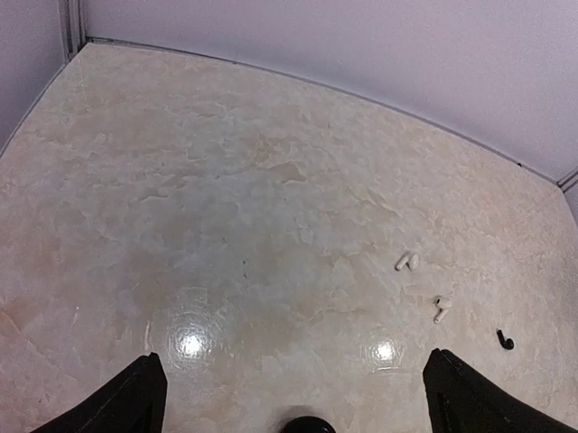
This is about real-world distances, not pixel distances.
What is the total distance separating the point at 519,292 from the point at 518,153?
0.408 meters

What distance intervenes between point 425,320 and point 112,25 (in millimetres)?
612

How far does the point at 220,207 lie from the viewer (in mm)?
304

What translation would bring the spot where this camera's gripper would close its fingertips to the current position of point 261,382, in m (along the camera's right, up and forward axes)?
(-0.024, -0.082, 0.137)

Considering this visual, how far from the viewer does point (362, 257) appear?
325 millimetres

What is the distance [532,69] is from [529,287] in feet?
1.290

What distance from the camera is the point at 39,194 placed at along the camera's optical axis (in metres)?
0.246

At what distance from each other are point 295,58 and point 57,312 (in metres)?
0.470

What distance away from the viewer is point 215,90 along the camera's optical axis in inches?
15.42

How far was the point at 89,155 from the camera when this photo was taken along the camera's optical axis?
0.285 metres

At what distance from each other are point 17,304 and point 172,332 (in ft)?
0.465

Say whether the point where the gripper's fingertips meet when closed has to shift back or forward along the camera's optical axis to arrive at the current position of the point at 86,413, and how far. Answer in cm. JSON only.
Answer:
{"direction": "back", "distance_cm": 3.8}

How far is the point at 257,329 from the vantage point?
0.255m

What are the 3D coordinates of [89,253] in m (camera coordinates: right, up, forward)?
(-0.174, -0.032, 0.239)

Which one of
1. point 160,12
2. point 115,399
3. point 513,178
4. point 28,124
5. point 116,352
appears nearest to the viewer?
point 115,399

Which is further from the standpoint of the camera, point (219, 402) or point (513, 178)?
point (513, 178)

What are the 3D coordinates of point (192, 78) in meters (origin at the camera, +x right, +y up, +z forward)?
(-0.131, 0.186, 0.390)

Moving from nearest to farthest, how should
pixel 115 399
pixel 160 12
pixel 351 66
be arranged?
pixel 115 399 < pixel 160 12 < pixel 351 66

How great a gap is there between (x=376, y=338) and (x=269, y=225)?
15.1cm

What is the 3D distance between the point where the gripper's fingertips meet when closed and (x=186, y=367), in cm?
16.4

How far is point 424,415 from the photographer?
0.822 ft

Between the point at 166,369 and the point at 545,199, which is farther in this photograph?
the point at 545,199

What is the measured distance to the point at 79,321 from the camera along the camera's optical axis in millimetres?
208

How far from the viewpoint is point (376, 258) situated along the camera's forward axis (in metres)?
0.330

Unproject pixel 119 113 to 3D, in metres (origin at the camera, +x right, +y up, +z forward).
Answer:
(-0.200, 0.122, 0.326)

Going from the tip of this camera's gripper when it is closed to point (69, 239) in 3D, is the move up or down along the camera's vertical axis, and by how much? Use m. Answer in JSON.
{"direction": "up", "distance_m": 0.031}

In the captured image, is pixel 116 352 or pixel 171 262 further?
pixel 171 262
